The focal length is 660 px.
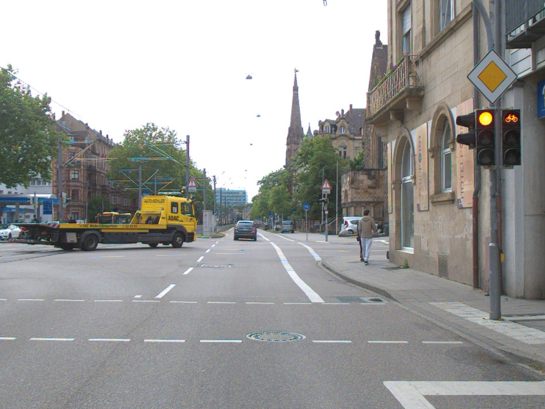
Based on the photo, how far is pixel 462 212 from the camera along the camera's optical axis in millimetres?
14758

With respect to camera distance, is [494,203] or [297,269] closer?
[494,203]

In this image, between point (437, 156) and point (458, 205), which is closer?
point (458, 205)

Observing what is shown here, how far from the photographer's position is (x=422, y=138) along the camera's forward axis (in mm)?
17985

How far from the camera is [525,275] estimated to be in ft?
40.7

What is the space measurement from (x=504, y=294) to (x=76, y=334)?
8260 mm

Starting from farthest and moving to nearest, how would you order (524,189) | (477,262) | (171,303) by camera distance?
(477,262), (524,189), (171,303)

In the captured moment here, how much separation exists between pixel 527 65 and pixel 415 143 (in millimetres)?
6499

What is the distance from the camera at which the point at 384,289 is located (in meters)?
13.9

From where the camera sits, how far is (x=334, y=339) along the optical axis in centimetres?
831

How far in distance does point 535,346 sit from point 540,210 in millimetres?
5111

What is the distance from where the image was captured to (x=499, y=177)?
12.8m

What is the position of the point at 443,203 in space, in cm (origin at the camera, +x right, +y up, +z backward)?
(419, 2, -1618)

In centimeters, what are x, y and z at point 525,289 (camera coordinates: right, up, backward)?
(474, -152, -1239)

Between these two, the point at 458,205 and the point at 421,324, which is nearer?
the point at 421,324

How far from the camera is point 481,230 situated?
44.5 feet

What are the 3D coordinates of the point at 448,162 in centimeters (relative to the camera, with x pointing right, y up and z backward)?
(447, 102, -1681)

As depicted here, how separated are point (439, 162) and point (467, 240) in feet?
9.85

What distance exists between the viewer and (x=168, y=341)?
7960mm

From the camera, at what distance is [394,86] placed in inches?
759

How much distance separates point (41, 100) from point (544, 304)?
75.5 m

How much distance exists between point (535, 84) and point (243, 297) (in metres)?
6.72

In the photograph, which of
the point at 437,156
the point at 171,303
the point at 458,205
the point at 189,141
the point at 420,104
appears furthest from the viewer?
the point at 189,141
